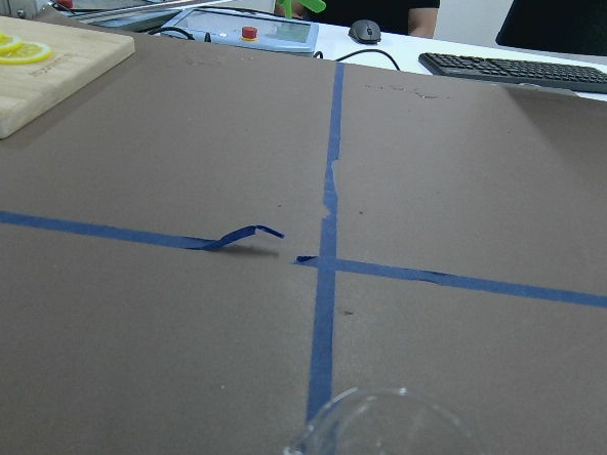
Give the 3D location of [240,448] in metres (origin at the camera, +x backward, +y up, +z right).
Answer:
(-0.178, -0.083, -0.024)

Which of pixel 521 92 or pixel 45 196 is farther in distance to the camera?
pixel 521 92

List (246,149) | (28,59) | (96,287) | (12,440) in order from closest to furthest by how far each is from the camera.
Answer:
(12,440), (96,287), (246,149), (28,59)

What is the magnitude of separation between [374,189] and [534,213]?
119 millimetres

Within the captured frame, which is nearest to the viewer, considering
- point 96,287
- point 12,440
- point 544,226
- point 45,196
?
point 12,440

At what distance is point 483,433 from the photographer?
196mm

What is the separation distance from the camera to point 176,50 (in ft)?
1.82

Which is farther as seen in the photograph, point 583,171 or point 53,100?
point 583,171

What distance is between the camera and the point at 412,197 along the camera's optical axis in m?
0.35

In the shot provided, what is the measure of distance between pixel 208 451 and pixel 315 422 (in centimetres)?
4.3

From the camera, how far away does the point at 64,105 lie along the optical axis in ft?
1.31

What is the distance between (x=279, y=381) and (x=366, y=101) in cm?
36.1

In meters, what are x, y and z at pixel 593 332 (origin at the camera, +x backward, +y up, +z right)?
(-0.254, -0.056, 0.155)

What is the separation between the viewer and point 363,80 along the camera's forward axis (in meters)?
0.55

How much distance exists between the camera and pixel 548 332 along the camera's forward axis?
249 millimetres

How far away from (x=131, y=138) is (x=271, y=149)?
10.8cm

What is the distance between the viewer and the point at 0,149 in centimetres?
32.9

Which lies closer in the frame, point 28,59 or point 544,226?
point 544,226

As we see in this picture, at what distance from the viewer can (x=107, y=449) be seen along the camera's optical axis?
171mm

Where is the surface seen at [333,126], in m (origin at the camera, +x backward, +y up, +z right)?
(-0.433, 0.093, 0.028)

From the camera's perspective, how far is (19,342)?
203 millimetres

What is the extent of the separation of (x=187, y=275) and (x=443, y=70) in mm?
837

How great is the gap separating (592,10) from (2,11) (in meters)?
0.75
